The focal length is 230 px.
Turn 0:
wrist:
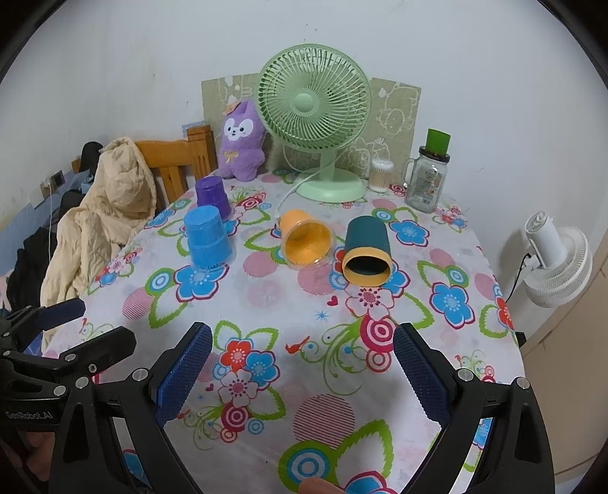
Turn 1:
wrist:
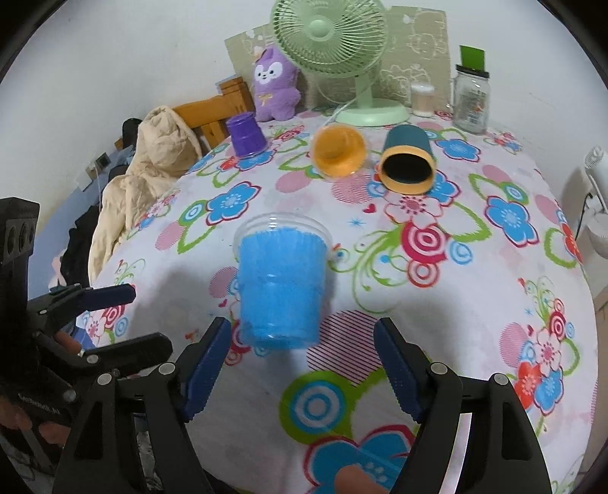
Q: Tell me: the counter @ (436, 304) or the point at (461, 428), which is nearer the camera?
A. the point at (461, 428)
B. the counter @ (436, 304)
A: A
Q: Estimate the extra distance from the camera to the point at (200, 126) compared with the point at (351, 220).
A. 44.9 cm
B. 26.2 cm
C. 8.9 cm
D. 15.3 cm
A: A
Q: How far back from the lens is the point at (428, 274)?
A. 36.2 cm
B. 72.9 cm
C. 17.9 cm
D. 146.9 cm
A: C
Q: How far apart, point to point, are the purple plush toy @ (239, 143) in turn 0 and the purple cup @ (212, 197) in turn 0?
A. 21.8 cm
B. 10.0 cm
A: A
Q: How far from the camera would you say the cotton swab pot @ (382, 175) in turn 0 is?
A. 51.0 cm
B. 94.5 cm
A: A
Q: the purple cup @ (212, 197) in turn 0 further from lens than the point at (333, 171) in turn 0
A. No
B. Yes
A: A
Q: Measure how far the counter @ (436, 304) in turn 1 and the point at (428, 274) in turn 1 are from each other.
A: 2.8 cm
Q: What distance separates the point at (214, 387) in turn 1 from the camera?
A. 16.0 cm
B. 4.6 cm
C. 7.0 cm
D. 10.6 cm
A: A
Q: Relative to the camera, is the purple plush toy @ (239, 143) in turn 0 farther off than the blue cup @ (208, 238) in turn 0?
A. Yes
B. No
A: A
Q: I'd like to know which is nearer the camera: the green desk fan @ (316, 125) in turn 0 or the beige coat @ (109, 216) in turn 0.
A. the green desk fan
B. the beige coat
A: A
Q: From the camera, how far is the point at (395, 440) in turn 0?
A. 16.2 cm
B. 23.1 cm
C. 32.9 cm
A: A
